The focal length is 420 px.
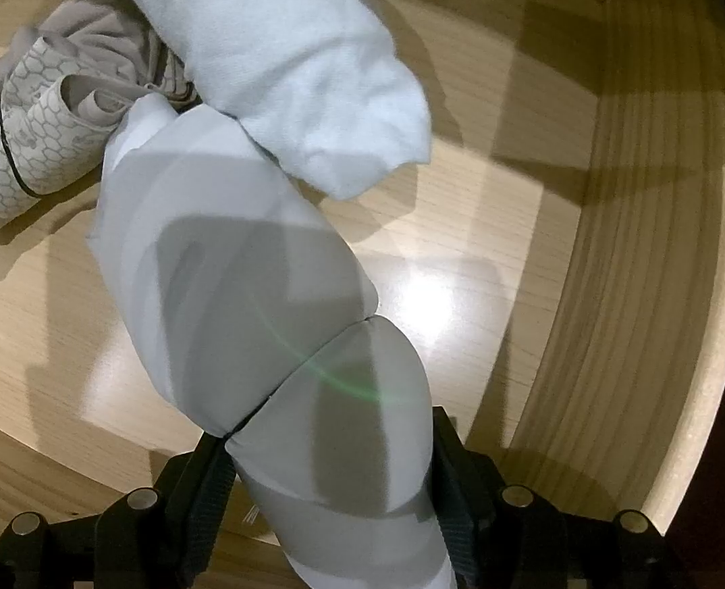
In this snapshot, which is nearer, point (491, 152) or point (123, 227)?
point (123, 227)

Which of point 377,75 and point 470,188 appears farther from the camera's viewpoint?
point 470,188

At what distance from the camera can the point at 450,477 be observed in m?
0.083

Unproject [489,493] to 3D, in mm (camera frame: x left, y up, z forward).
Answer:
(-27, -41, 77)

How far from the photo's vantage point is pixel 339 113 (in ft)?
0.252

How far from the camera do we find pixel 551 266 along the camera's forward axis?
0.131m

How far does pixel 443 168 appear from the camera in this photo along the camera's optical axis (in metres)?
0.125

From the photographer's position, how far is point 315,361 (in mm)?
86

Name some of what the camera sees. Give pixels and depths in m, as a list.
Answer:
- wooden drawer (626, 258): 0.101 m
- pale blue roll (263, 29): 0.066 m
- rolled light grey underwear (256, 292): 0.082 m

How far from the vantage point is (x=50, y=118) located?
7.4 cm

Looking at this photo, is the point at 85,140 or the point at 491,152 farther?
the point at 491,152

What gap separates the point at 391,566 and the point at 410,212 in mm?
99

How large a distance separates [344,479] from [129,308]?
60 millimetres

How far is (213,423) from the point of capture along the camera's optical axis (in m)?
0.084

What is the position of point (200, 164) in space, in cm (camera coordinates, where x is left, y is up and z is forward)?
(3.3, 2.7, 7.8)

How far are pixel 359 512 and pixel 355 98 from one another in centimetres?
8.8

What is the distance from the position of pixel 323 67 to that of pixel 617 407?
0.101 metres

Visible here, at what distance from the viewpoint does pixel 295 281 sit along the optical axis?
3.32 inches
